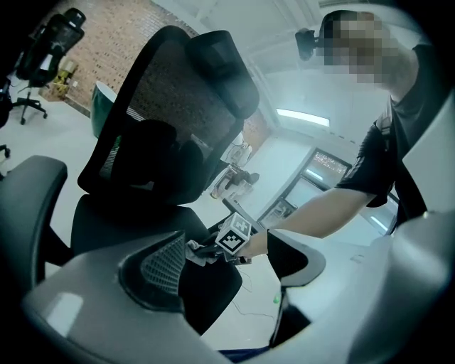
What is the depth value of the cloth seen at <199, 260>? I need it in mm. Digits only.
298
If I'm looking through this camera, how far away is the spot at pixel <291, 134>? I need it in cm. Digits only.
268.9
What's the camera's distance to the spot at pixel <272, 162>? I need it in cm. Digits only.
276.0
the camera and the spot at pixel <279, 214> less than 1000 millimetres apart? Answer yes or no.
no
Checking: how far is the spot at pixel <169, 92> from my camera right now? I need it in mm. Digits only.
232
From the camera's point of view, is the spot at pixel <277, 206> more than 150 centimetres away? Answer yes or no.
yes
